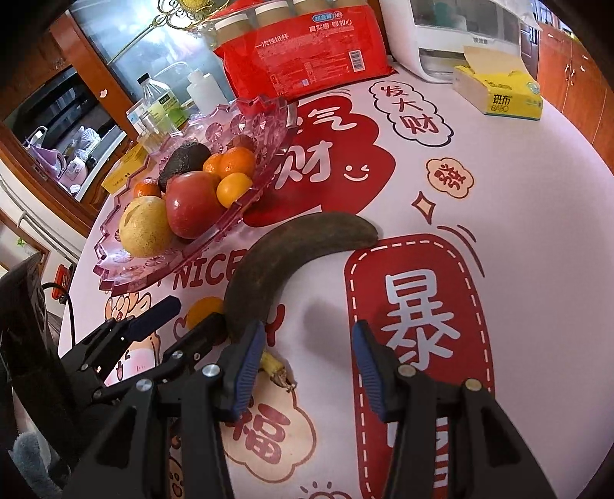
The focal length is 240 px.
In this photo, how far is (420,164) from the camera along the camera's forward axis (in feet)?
0.650

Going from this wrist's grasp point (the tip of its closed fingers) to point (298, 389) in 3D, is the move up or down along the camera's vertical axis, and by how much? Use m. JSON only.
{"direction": "down", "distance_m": 0.048}

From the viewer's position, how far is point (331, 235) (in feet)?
0.533

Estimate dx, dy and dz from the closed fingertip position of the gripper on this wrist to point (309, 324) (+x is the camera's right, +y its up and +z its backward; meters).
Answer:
(0.000, -0.006, -0.032)

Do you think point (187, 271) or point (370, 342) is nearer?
point (370, 342)

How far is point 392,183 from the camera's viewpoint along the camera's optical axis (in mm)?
196

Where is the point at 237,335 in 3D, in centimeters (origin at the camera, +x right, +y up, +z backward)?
(-4.9, -4.9, -15.2)

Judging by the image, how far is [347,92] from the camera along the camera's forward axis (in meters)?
0.309

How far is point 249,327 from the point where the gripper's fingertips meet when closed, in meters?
0.036

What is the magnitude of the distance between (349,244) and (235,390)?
0.126m

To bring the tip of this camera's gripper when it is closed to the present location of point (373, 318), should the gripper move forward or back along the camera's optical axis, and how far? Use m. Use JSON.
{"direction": "forward", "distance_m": 0.021}

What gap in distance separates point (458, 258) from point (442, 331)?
0.186 feet

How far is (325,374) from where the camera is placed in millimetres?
142

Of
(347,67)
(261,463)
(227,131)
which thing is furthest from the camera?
(347,67)

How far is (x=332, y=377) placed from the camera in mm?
140

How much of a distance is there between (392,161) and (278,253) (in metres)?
0.150

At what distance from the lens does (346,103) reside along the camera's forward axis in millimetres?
290

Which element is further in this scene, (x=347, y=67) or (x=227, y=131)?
(x=347, y=67)

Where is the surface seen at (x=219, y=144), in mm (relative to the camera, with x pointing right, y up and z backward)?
(-121, 164, -274)

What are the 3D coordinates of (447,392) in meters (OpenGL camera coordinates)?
(0.051, -0.047, -0.065)

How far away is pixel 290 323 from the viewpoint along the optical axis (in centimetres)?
16.5

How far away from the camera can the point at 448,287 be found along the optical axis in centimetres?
14.3

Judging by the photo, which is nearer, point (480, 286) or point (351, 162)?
point (480, 286)

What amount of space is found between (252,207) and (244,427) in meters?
0.202

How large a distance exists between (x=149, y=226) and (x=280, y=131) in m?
0.152

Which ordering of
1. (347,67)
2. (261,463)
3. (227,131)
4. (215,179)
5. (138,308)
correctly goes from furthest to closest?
1. (347,67)
2. (227,131)
3. (138,308)
4. (215,179)
5. (261,463)

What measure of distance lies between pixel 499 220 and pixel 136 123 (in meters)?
0.777
